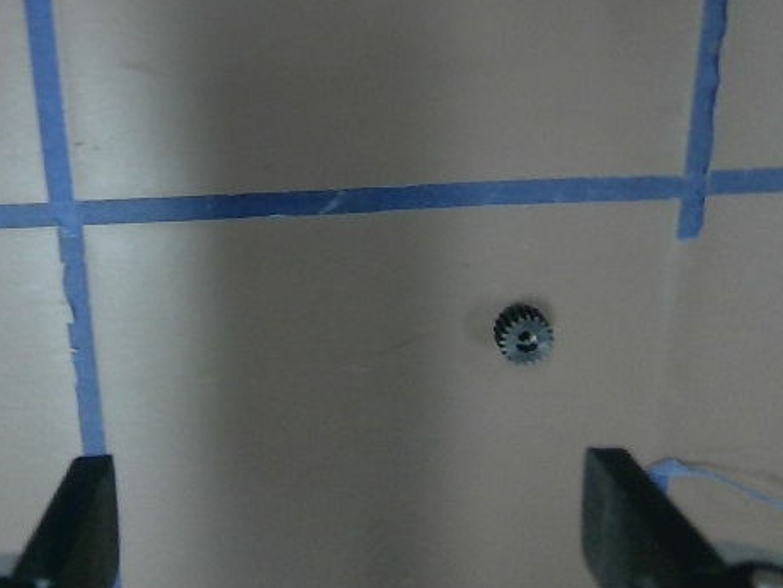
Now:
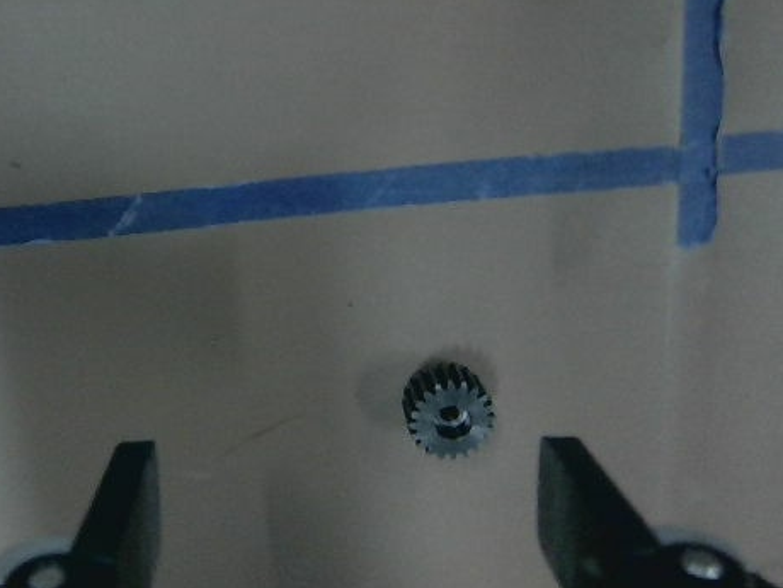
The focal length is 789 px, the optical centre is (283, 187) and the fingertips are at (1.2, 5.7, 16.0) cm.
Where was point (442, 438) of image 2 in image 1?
[519, 351]
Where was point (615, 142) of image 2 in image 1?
[642, 171]
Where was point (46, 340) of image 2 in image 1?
[271, 278]
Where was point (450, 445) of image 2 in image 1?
[524, 356]
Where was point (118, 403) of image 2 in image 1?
[310, 320]
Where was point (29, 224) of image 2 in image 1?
[271, 204]
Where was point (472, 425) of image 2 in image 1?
[539, 343]
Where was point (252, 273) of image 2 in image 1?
[406, 242]
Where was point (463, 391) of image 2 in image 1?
[535, 322]
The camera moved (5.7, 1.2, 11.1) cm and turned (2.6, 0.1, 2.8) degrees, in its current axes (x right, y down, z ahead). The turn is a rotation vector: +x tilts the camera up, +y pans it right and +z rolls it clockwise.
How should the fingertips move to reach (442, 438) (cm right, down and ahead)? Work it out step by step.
In image 1: (519, 351)
Lens distortion: small
With the camera's turn undone = (519, 351) rotated by (-2.6, -0.1, -2.8) degrees = (529, 377)
Shift in x = 529 - 442 = 87 px
Pixels from centre = 529 - 283 = 246 px
Depth = (focal length * move right - pixels from centre * move ahead) / shift = (789 * 5.7 - 246 * 11.1) / 87 = (4497.3 - 2730.6) / 87 = 1766.7 / 87 = 20.3 cm
Right of the camera = (x - centre x) * depth / focal length = (442 - 283) * 20.3 / 789 = 4.1 cm
Down from the camera = (y - centre y) * depth / focal length = (438 - 187) * 20.3 / 789 = 6.5 cm
Offset = (right, down, depth) - fingertips = (4.1, 6.5, 20.3) - (1.2, 5.7, 16.0) = (2.9, 0.8, 4.3) cm
Is that point where the fingertips would close? no
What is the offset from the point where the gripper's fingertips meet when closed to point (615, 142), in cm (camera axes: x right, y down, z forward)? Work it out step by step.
In image 1: (642, 171)
Lens distortion: small
With the camera's turn undone = (642, 171) rotated by (-2.6, -0.1, -2.8) degrees = (640, 189)
Shift in y = 189 - 142 = 47 px
Pixels from centre = 189 - 187 = 2 px
Depth = (focal length * move down - pixels from centre * move ahead) / shift = (789 * 1.2 - 2 * 11.1) / 47 = (946.8 - 22.2) / 47 = 924.6 / 47 = 19.7 cm
Right of the camera = (x - centre x) * depth / focal length = (615 - 283) * 19.7 / 789 = 8.3 cm
Down from the camera = (y - centre y) * depth / focal length = (142 - 187) * 19.7 / 789 = -1.1 cm
Offset = (right, down, depth) - fingertips = (8.3, -1.1, 19.7) - (1.2, 5.7, 16.0) = (7.1, -6.8, 3.7) cm
Is that point where the fingertips would close? no
